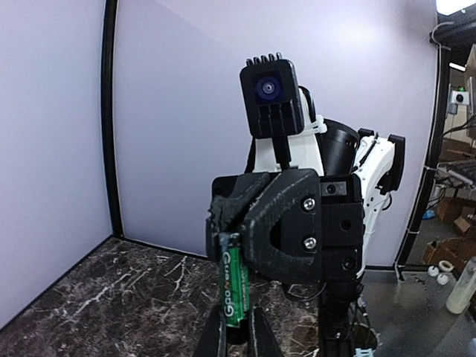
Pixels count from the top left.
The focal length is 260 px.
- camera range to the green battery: 3 inches.
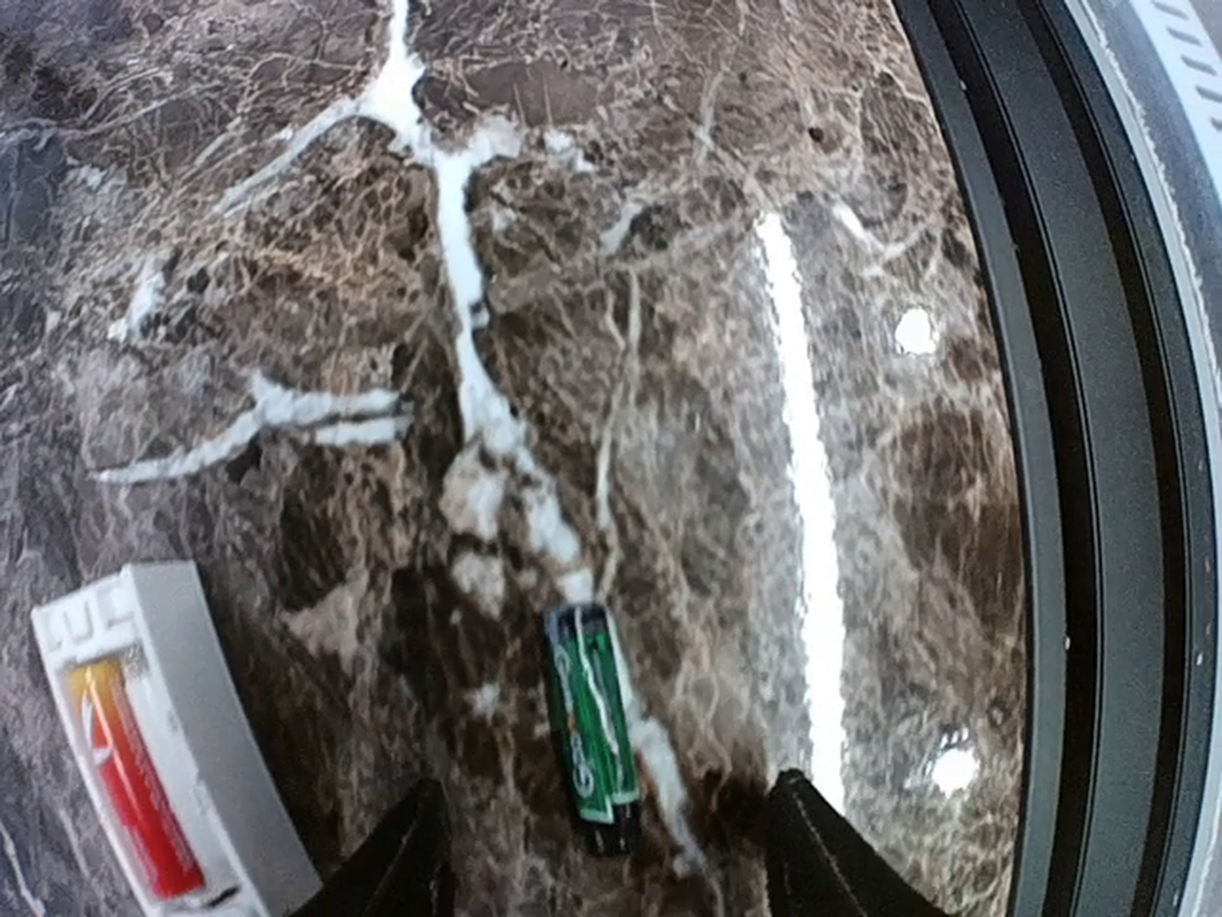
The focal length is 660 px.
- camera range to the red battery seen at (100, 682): 3 inches.
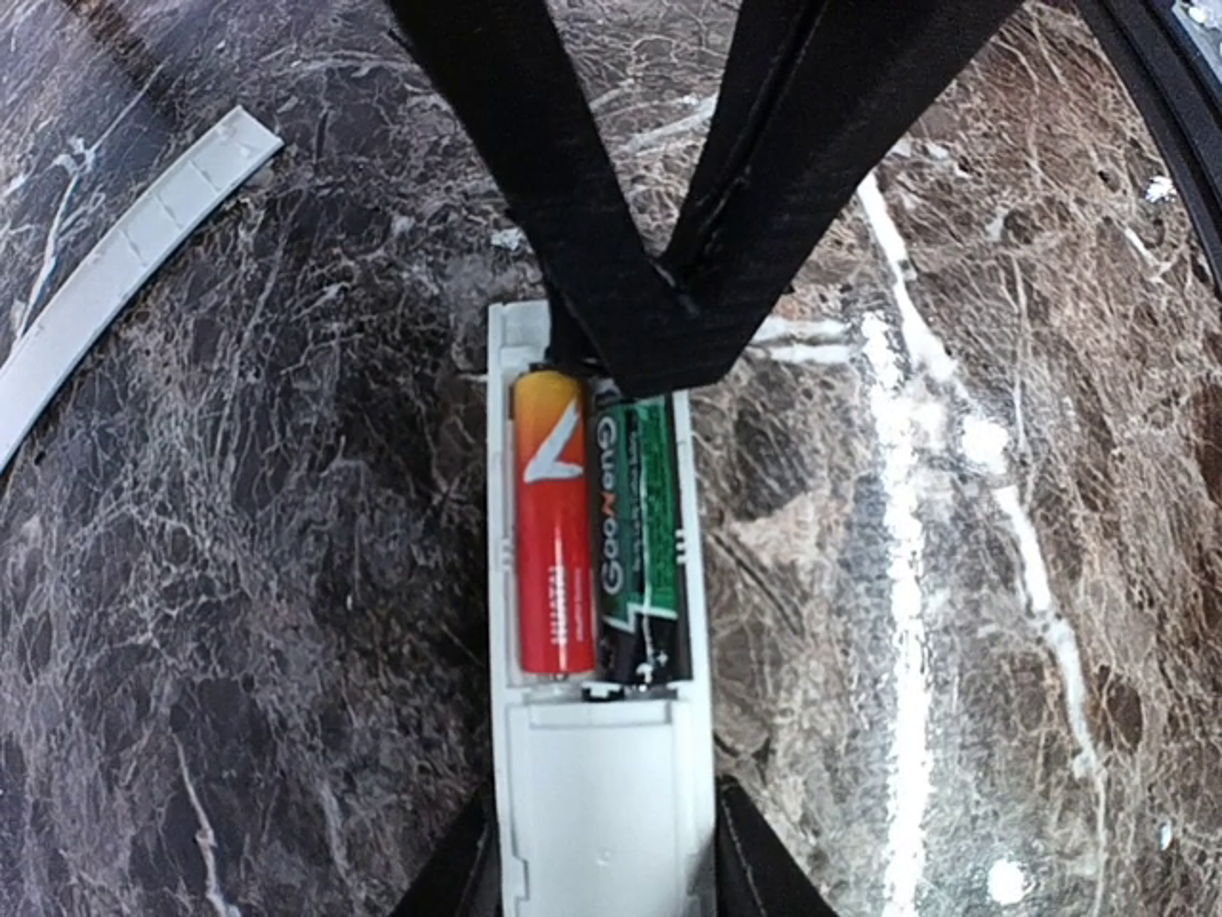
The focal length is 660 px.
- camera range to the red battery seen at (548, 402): 4 inches.
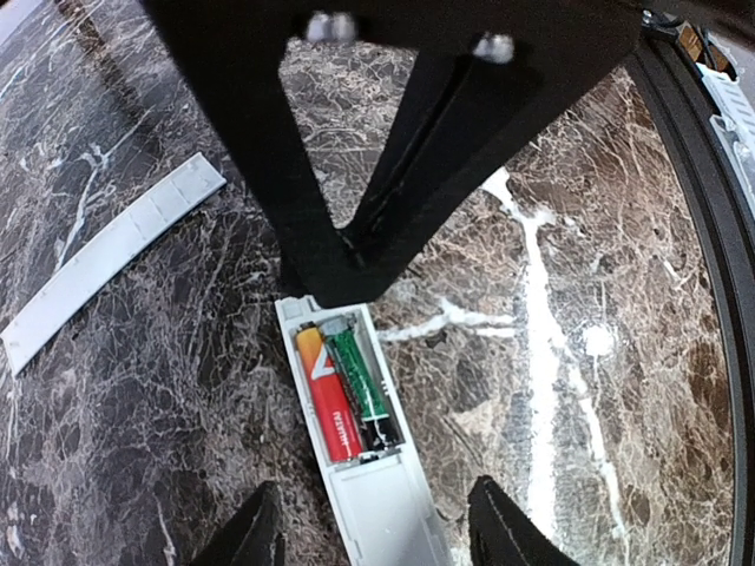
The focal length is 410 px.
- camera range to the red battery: 5 inches.
